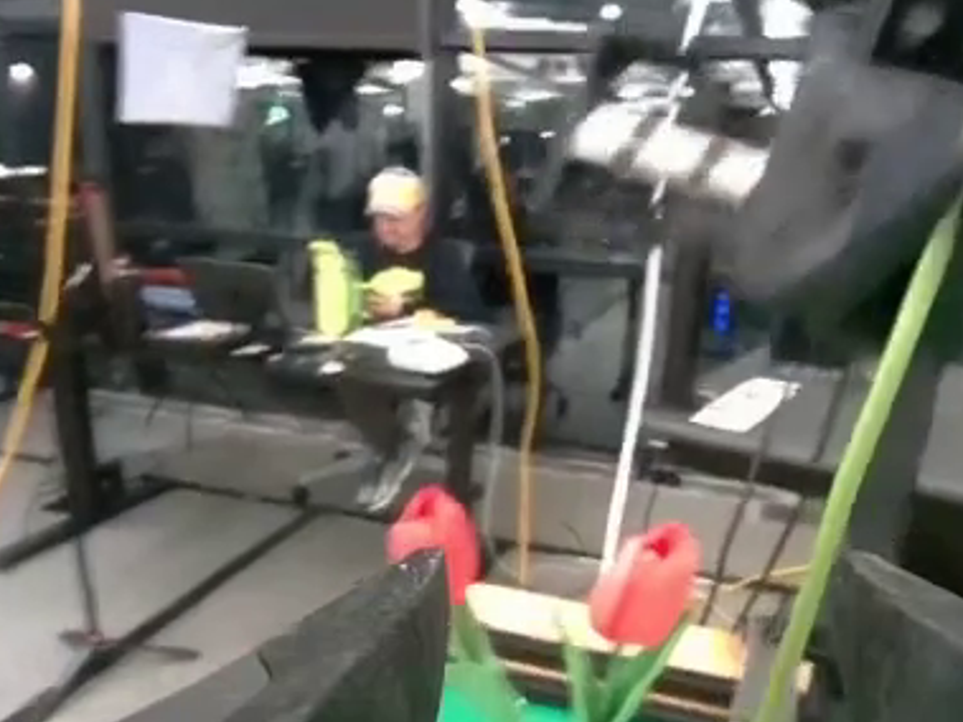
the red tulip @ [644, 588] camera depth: 27.5 cm
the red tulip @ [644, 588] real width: 2.9 cm
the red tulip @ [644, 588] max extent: 4.5 cm
